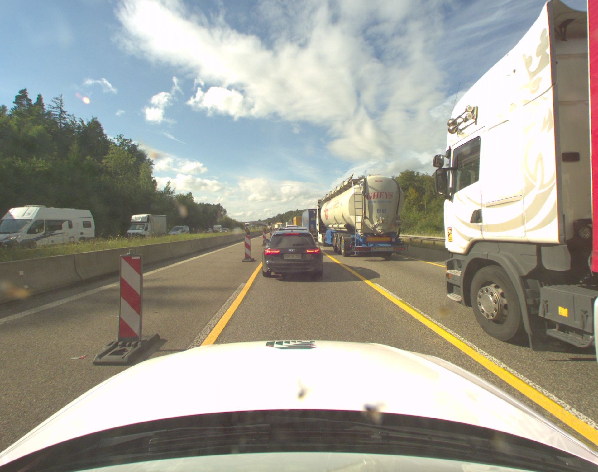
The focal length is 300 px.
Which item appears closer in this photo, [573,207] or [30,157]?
[573,207]

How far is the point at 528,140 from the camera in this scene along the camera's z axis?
347cm

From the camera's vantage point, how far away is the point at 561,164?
335 centimetres

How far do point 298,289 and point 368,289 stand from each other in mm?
1681

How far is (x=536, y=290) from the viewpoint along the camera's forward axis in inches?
137

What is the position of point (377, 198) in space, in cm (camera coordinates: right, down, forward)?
(333, -162, 1307)

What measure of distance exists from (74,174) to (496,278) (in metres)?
50.0

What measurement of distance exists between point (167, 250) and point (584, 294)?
15.4m

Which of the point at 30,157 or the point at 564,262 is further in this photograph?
the point at 30,157

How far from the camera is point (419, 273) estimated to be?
9601 mm

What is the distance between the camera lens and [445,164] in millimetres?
4864

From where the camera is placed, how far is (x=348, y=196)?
45.6ft

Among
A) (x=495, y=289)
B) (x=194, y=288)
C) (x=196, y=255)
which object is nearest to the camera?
(x=495, y=289)

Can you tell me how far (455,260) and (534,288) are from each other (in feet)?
5.32

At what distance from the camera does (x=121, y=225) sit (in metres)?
49.9

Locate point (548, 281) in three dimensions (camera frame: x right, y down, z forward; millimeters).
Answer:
(2763, 495, 3506)

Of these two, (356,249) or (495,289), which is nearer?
(495,289)

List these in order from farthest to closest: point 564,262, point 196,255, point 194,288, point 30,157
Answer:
1. point 30,157
2. point 196,255
3. point 194,288
4. point 564,262

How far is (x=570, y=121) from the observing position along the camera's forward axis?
337cm

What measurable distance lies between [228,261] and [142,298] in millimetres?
9855

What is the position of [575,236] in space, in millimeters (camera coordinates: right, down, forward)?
(2906, 0, 3322)

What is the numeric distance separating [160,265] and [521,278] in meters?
12.2

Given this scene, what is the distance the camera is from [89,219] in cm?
1982
